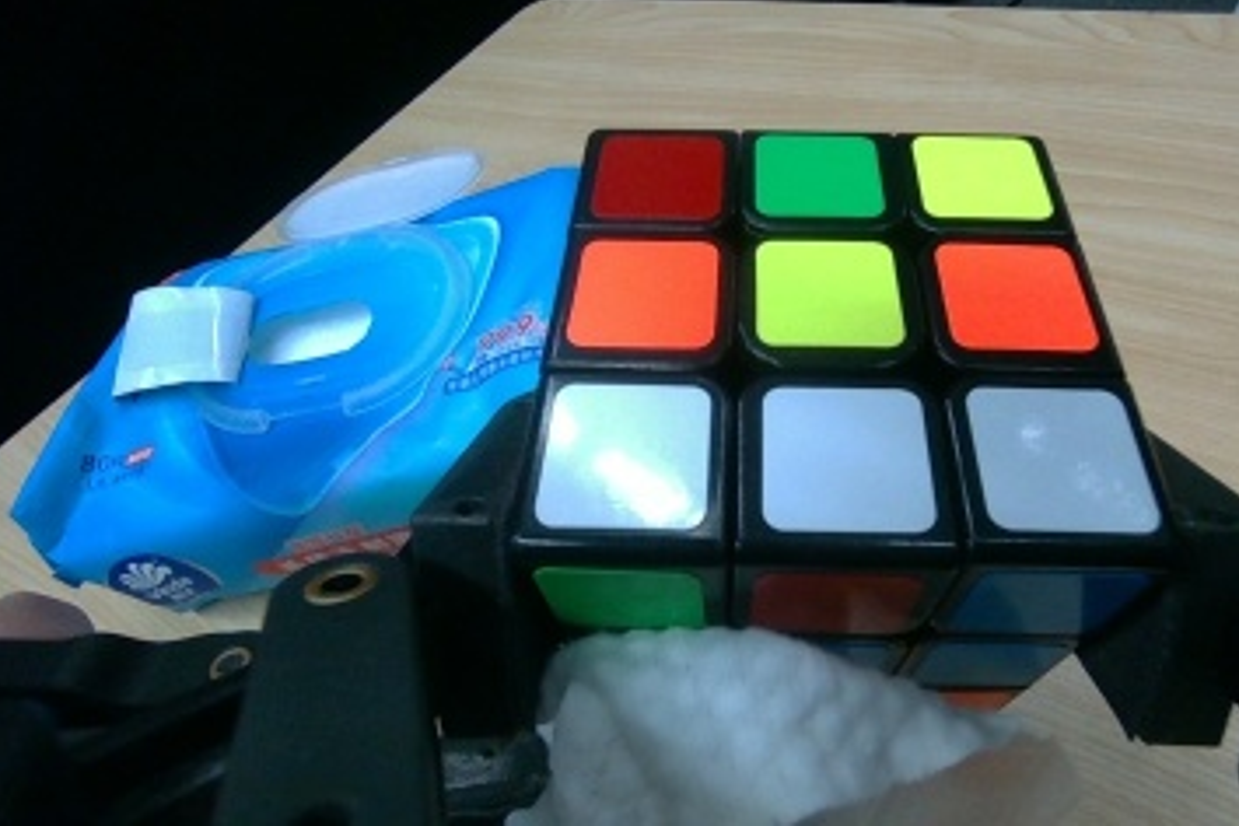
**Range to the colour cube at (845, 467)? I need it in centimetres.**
approx. 7.3 cm

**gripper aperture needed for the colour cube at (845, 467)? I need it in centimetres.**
approx. 6.2 cm

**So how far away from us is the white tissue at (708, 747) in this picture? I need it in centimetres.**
approx. 7.3 cm

